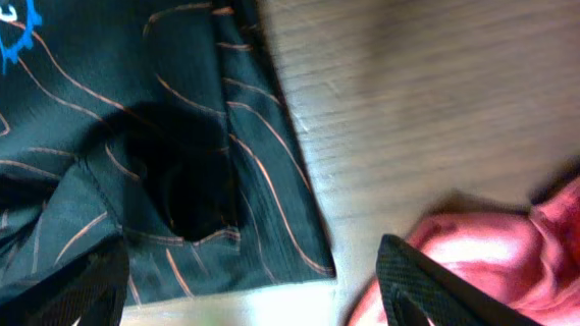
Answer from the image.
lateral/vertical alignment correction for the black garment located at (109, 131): 5.0 cm left and 2.5 cm up
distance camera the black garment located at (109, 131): 11.7 cm
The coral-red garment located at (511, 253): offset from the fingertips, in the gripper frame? 11.2 cm right, 3.1 cm down and 3.7 cm forward
